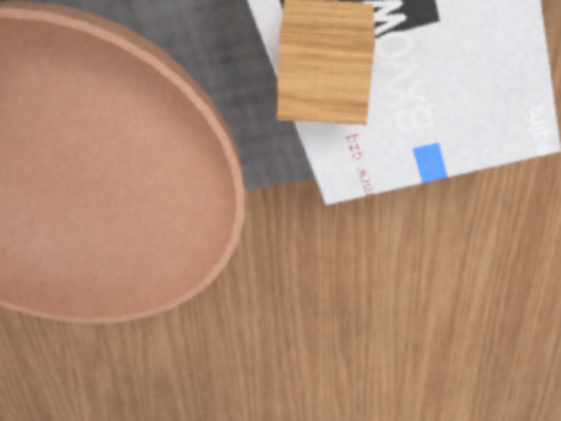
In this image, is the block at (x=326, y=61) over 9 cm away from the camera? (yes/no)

Yes.

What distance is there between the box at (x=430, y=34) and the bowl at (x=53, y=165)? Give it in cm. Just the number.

17.5

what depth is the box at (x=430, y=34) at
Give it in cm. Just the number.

20.6

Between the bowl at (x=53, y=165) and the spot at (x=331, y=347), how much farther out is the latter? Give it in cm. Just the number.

6.4

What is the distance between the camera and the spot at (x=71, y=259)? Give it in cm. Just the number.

33.2

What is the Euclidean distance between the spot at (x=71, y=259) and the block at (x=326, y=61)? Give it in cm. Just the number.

18.4

